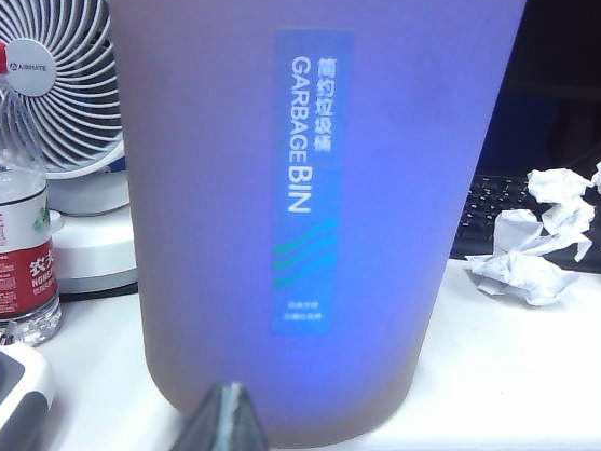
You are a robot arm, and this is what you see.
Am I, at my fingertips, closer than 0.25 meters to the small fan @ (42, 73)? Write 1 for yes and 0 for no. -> 0
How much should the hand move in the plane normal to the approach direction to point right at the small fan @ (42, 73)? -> left by 0.183 meters, then down by 0.029 meters
